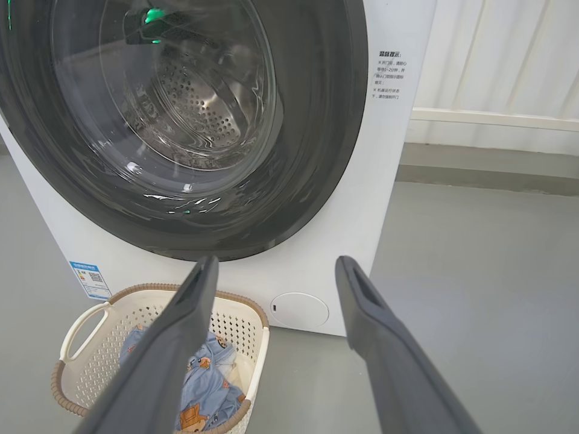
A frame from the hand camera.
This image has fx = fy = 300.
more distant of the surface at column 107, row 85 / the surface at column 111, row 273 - The surface at column 111, row 273
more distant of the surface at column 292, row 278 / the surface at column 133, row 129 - The surface at column 292, row 278
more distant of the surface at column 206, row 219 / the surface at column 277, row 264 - The surface at column 277, row 264
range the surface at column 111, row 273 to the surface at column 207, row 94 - 0.385 m
